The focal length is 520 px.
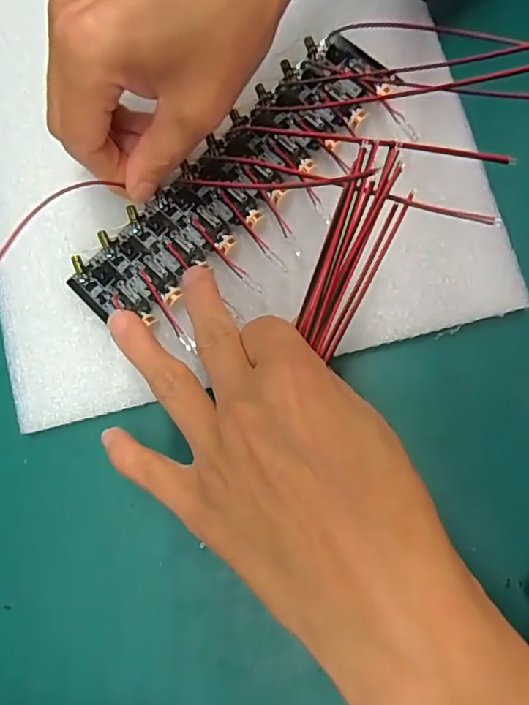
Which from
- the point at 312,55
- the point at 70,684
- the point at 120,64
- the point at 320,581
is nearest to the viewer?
the point at 320,581

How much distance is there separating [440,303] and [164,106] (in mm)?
131

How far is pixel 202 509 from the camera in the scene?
15.8cm

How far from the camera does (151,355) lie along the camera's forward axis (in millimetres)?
182

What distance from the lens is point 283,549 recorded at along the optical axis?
13.9 centimetres

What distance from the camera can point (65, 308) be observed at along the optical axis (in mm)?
224

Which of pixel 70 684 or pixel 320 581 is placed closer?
pixel 320 581

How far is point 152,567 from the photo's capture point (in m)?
0.21

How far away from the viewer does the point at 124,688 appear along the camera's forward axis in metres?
0.19

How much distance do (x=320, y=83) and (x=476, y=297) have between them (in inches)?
4.58

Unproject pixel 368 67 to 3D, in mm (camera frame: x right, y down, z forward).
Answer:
(46, -126, 237)

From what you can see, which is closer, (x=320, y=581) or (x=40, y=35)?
(x=320, y=581)

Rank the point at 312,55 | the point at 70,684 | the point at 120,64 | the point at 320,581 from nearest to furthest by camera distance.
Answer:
the point at 320,581 → the point at 120,64 → the point at 70,684 → the point at 312,55

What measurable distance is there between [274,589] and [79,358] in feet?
0.43

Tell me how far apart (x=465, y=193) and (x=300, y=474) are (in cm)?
15.4

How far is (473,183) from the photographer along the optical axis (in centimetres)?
22.8

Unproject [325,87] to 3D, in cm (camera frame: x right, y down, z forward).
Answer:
(2.7, -11.6, 23.5)

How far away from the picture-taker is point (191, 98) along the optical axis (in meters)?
0.18

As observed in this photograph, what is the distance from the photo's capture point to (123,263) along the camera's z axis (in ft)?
0.73

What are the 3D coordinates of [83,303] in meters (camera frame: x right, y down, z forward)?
(-0.078, -0.021, 0.224)

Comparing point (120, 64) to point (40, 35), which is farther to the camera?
point (40, 35)

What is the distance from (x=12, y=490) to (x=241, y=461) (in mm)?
127

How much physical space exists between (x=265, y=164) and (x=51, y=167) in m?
0.10
